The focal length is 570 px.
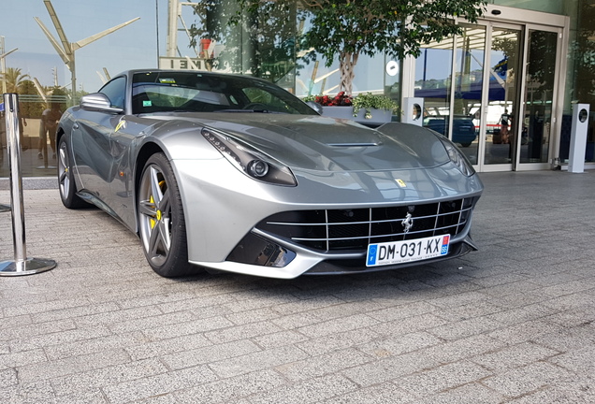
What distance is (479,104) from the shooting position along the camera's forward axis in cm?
1085

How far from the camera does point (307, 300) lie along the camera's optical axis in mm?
2834

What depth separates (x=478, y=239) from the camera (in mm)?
4426

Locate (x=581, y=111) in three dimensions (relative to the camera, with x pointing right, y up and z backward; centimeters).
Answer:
(538, 171, -1087)

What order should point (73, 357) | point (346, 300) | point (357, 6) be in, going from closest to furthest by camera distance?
point (73, 357) → point (346, 300) → point (357, 6)

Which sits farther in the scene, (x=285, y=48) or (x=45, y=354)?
(x=285, y=48)

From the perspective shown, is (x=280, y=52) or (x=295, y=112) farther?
(x=280, y=52)

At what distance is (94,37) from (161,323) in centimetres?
669

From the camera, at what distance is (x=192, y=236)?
2789 millimetres

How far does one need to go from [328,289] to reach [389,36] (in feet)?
17.3

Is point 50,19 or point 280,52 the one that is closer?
point 50,19

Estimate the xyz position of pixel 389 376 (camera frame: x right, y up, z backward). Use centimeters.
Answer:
(32, -61, -202)

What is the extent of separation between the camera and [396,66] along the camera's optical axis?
32.6ft

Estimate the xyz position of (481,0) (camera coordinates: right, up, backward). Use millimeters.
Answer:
(2327, 2552, -7266)

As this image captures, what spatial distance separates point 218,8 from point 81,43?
219cm

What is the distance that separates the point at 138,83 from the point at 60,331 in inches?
82.4

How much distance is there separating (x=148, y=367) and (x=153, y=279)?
1.17 meters

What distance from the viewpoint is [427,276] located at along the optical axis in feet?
10.8

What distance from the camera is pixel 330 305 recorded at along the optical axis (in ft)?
9.09

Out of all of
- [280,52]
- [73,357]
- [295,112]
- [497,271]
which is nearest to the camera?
[73,357]

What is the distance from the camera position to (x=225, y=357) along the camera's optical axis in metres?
2.16

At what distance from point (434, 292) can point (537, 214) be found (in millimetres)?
3261

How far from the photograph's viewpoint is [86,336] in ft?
7.73
